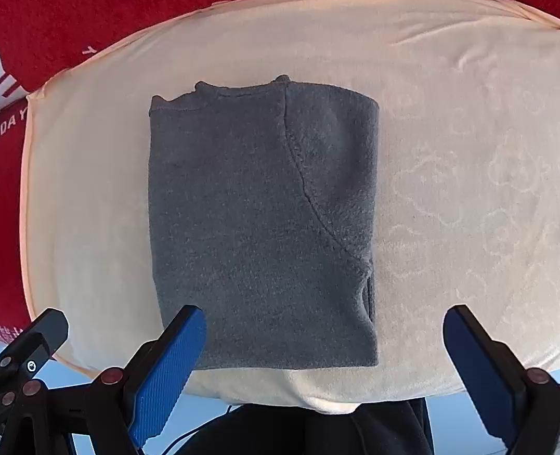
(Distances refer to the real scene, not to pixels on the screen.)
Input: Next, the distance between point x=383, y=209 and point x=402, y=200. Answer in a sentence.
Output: It comes to 2.1 cm.
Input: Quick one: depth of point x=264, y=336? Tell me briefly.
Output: 28.2 cm from the camera.
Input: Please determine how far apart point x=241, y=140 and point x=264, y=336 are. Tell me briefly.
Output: About 18.1 cm.
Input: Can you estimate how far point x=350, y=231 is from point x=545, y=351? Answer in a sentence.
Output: It comes to 28.7 cm.
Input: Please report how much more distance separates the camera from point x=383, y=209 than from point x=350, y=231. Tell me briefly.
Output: By about 4.5 cm.
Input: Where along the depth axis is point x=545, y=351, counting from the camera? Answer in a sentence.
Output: It's about 25.8 cm away.
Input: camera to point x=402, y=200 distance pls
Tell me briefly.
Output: Close to 29.6 cm.
